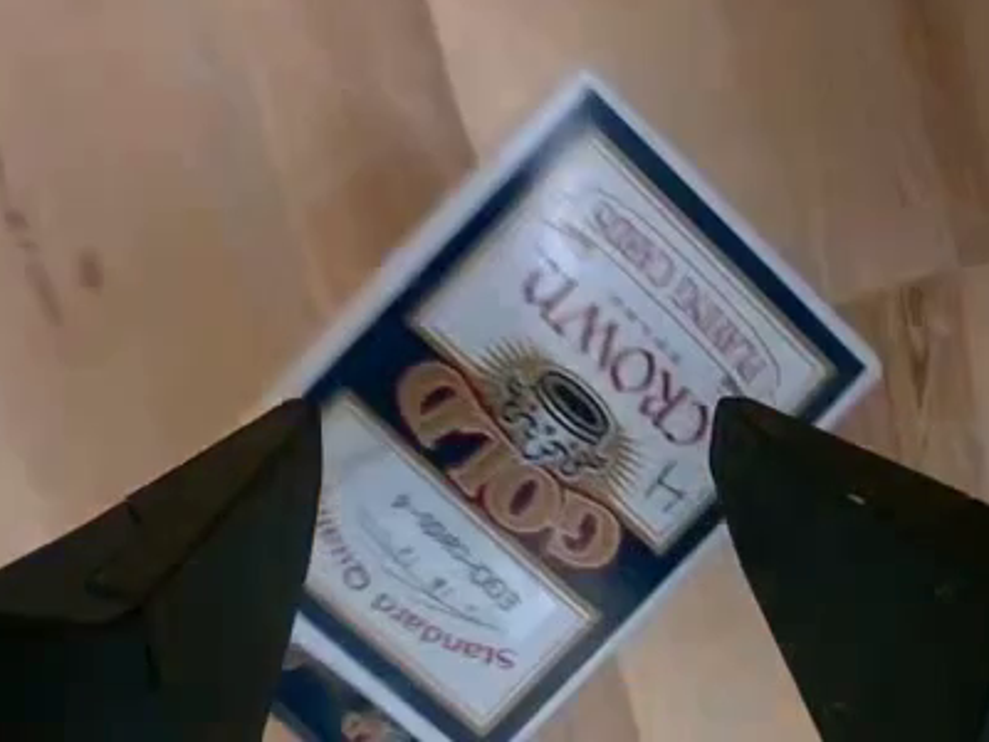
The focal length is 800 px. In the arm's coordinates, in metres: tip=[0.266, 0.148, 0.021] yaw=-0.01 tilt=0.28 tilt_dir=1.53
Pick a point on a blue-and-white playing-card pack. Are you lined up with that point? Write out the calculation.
Blue-and-white playing-card pack: at (584, 421)
Going straight down, the gripper lands at: (514, 393)
Error right in the image ≈ 0.012 m
Error up in the image ≈ -0.006 m
Image right, in the arm's axes = (cos(yaw), sin(yaw)) = (cos(-0.01), sin(-0.01)) = (1.000, -0.010)
Image up, in the arm's axes = (-sin(yaw), cos(yaw)) = (0.010, 1.000)
Move = error right × image right + error up × image up = 0.012 × (1.000, -0.010) + (-0.006) × (0.010, 1.000) = (0.012, -0.006) m
New position = tip + move = (0.266, 0.148) + (0.012, -0.006) = (0.278, 0.142) m
Distance to move = √(0.012² + (-0.006)²) = 0.013 m
Lined up (within 0.02 m)? 0.013 < 0.02, so yes
